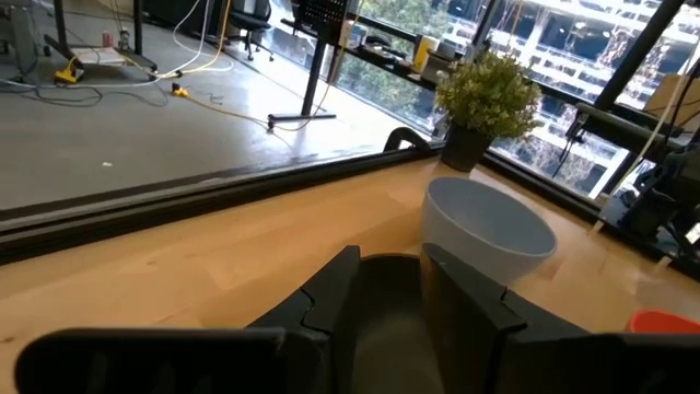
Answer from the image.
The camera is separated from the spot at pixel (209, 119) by 2.57 m.
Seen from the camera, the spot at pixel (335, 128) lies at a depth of 3.19 m.
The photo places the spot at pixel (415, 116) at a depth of 3.47 m.
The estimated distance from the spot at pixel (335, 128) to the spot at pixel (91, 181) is 1.96 m.
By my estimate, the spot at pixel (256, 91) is 3.38 m from the camera.
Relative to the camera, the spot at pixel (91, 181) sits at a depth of 1.64 m.
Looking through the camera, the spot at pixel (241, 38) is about 4.05 m away.
